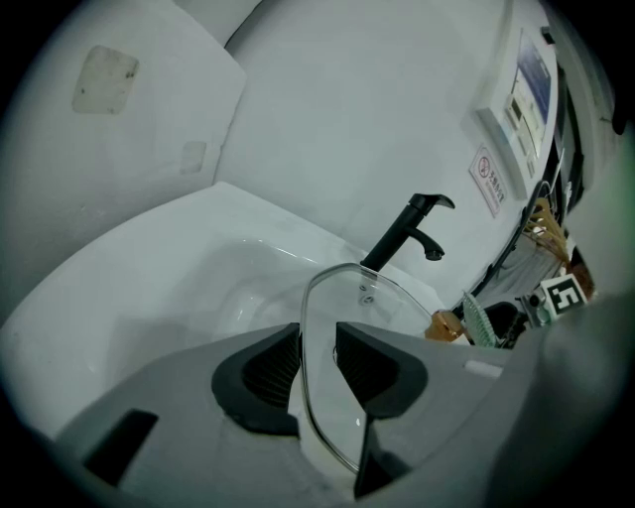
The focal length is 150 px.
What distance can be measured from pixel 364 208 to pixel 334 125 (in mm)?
195

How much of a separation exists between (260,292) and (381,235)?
0.314 meters

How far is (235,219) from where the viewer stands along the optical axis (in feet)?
0.666

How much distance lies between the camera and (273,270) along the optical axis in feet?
0.713

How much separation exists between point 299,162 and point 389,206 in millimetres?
234

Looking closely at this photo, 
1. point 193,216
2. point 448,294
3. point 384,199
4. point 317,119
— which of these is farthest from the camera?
point 448,294

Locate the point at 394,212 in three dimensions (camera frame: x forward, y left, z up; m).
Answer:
(0.345, -0.190, 0.097)

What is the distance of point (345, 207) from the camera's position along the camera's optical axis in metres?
0.339

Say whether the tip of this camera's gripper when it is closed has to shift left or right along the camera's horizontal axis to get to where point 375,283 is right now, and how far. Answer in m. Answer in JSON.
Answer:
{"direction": "right", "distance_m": 0.102}

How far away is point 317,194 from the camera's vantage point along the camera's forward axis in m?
0.323

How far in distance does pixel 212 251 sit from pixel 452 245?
1.986ft

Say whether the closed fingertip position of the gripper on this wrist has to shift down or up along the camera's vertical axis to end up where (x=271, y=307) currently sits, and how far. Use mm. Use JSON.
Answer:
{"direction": "down", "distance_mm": 41}

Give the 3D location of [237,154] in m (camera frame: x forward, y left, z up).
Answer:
(0.268, 0.174, 0.210)

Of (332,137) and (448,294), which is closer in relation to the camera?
(332,137)

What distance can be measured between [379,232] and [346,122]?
26.7 centimetres

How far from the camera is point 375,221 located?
356 mm

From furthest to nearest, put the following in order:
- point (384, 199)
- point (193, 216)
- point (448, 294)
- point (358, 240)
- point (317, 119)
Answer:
1. point (448, 294)
2. point (358, 240)
3. point (384, 199)
4. point (317, 119)
5. point (193, 216)

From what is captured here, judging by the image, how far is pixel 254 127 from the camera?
0.244m

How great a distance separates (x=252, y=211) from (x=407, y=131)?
37.2cm

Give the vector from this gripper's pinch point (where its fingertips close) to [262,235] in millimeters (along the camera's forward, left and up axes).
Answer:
(101, 89, 76)

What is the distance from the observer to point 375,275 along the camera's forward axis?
278 millimetres

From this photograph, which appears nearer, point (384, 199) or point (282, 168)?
point (282, 168)

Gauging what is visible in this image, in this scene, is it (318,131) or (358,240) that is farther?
(358,240)

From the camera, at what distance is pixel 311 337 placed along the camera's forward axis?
24.7 centimetres

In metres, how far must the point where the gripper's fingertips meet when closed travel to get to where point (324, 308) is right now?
0.170

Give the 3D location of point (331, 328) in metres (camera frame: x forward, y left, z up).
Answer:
(0.277, -0.027, -0.154)

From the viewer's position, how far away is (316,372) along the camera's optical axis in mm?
214
